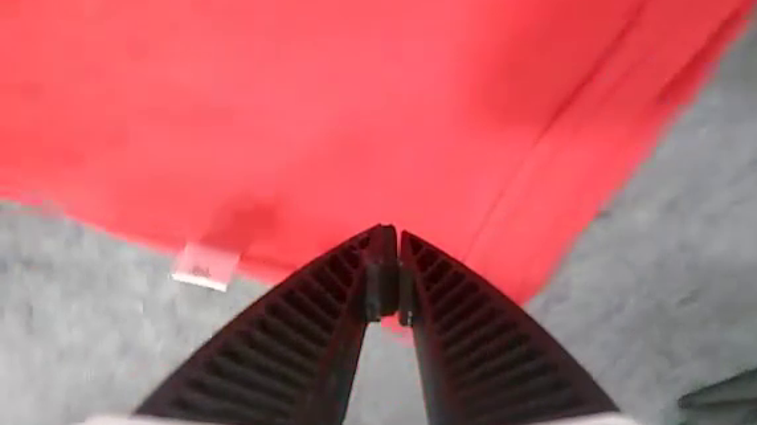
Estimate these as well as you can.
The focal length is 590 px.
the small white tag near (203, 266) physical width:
1.8 centimeters.
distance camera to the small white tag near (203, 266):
19.4 centimeters.
